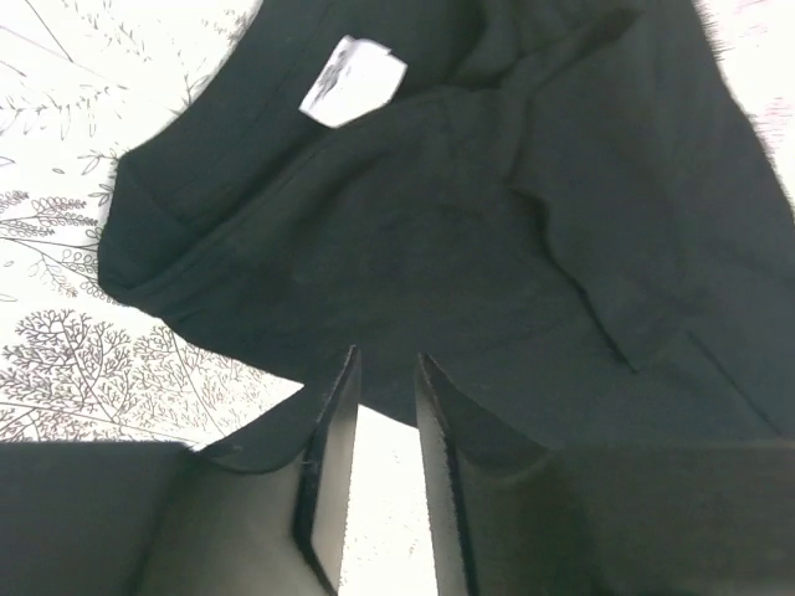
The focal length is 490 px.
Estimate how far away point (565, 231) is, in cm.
23.9
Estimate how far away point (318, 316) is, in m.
0.207
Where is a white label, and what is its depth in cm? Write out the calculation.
Position in the image: (352, 81)
Edge pixels: (329, 127), (381, 45)
Apparent size = √((381 - 329)² + (127 - 45)²) = 97 px
True size ≈ 3.6 cm
Distance from the camera = focal length × true size / apparent size = 490 × 3.6 / 97 = 18.2 cm
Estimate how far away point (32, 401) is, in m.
0.175
